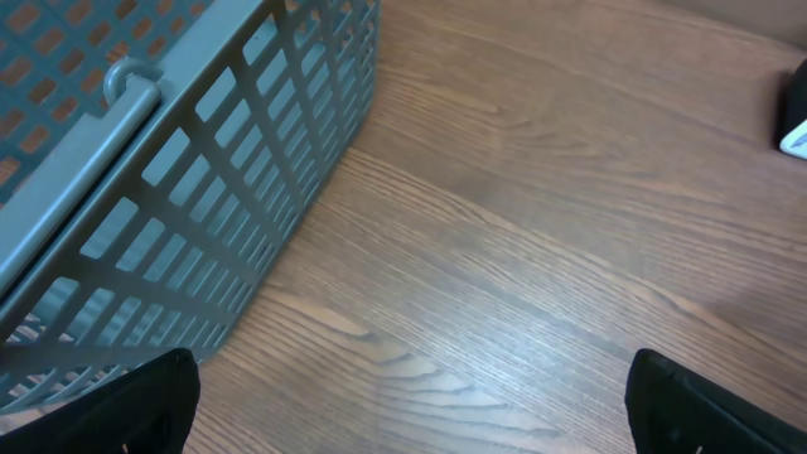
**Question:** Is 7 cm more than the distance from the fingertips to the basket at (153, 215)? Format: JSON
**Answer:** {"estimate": false}

